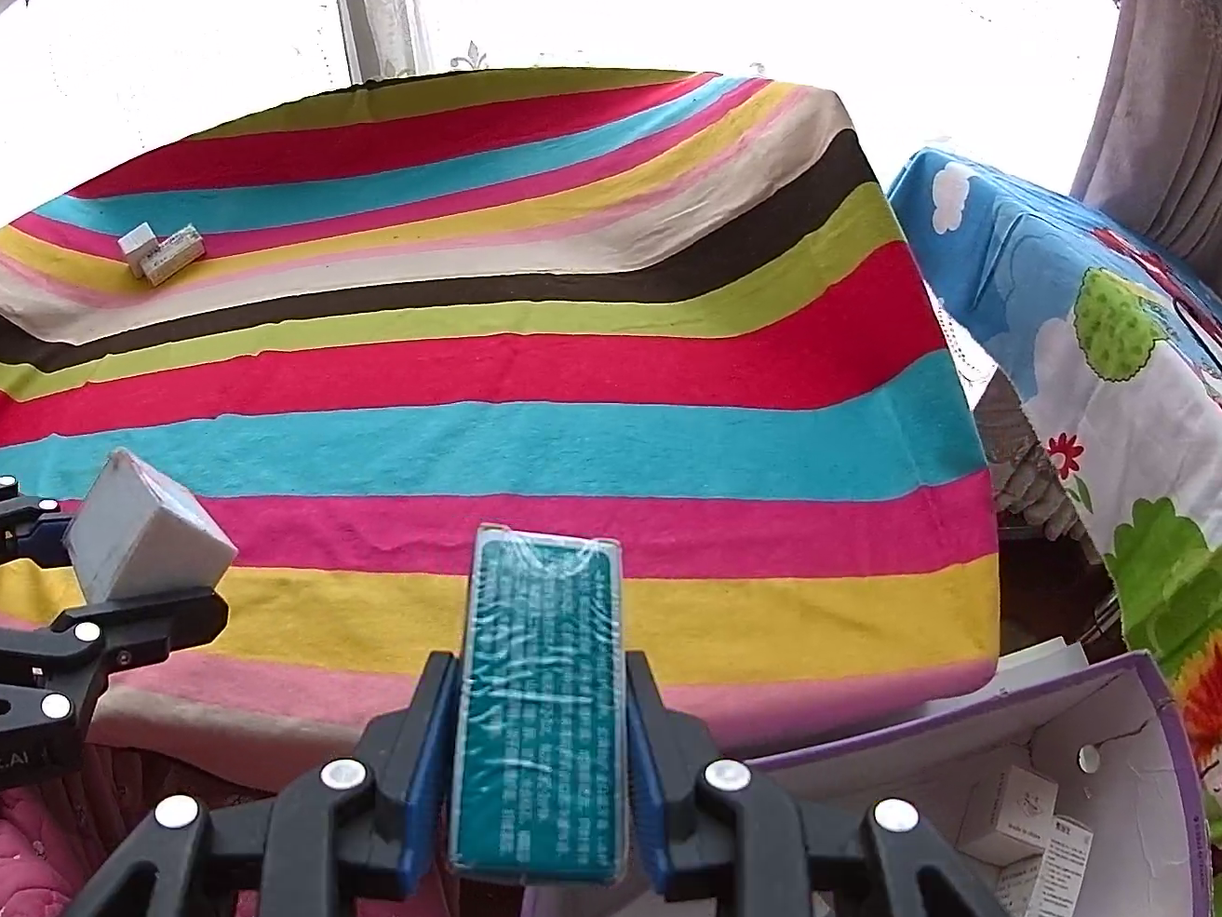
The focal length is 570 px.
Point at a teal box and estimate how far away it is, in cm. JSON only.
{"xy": [540, 701], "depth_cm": 9.5}
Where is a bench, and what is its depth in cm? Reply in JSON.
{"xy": [436, 403], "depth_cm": 29.6}
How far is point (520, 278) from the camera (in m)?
0.387
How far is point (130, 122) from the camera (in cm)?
44.9
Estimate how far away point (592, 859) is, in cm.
8.0
